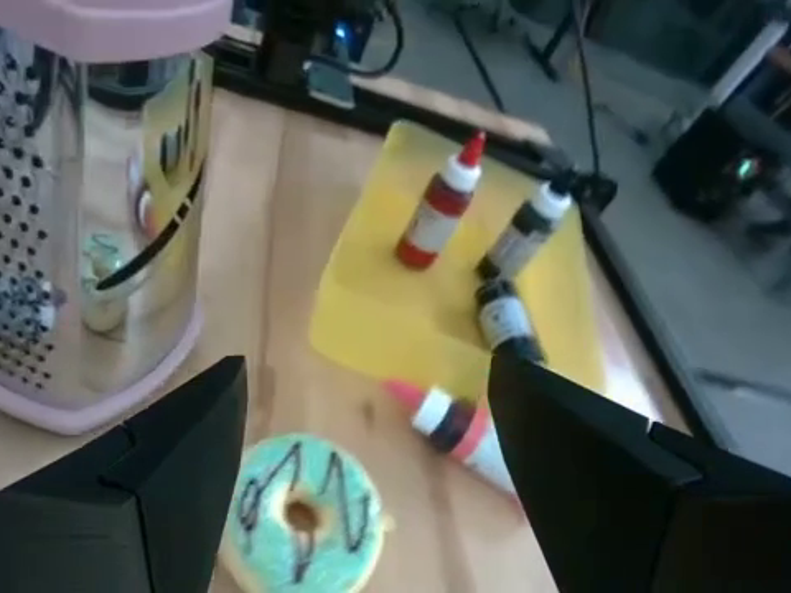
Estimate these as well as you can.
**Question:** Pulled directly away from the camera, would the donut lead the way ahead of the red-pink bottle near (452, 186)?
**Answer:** no

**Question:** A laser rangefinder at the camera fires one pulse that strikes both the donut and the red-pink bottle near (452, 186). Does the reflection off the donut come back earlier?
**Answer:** yes

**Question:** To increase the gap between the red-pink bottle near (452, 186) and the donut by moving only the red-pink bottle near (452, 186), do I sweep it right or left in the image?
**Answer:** right

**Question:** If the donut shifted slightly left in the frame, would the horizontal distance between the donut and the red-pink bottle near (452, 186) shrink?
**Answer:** no

